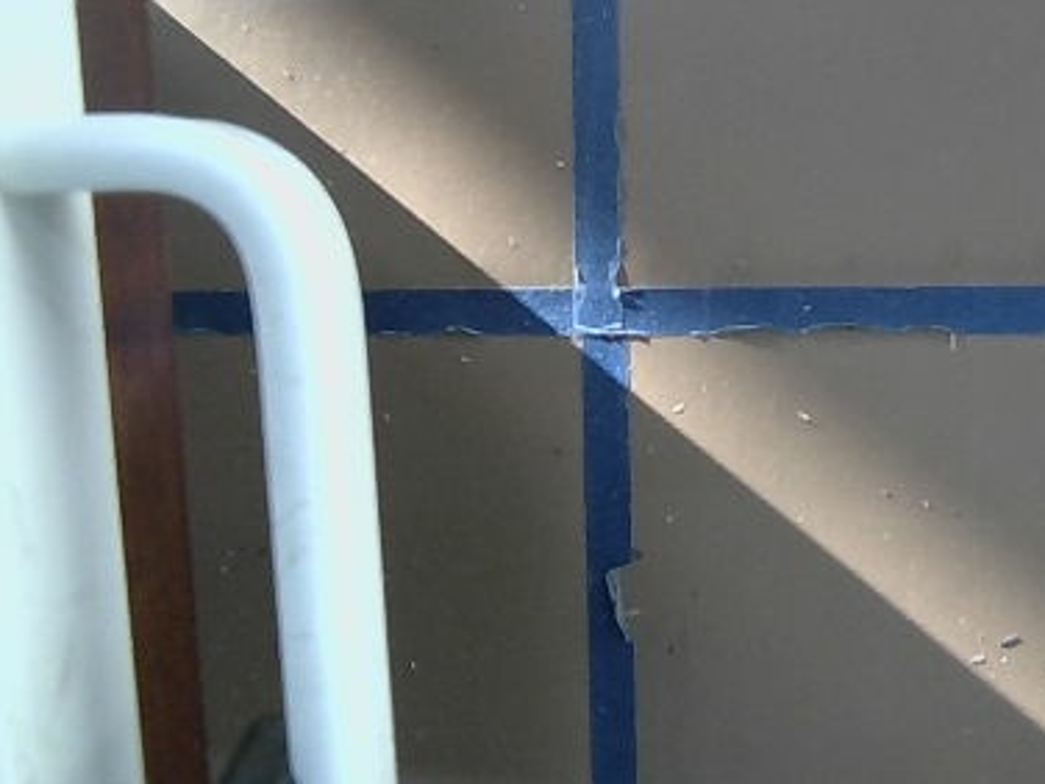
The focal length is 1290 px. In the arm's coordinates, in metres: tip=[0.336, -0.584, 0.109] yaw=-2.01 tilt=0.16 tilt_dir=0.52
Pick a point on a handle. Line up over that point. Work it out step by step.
Handle: at (9, 145)
Where the gripper would land: (753, 533)
Error right in the picture ≈ -0.062 m
Error up in the picture ≈ 0.071 m
Picture right, in the arm's axes = (cos(yaw), sin(yaw)) = (cos(-2.01), sin(-2.01)) = (-0.425, -0.905)
Picture up, in the arm's axes = (-sin(yaw), cos(yaw)) = (0.905, -0.425)
Move = error right · picture right + error up · picture up = -0.062 · (-0.425, -0.905) + 0.071 · (0.905, -0.425) = (0.091, 0.026) m
Goal = tip + move = (0.336, -0.584) + (0.091, 0.026) = (0.427, -0.558) m
Distance to move = √(0.091² + 0.026²) = 0.095 m
Lined up before the move (within 0.02 m)? 0.095 ≥ 0.02, so no
